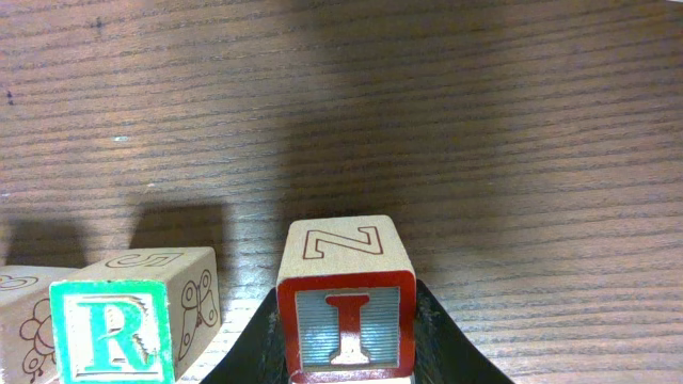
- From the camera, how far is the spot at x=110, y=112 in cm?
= 11.0
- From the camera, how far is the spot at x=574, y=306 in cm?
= 10.8
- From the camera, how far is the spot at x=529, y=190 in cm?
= 10.5
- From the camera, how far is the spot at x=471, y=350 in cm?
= 6.0
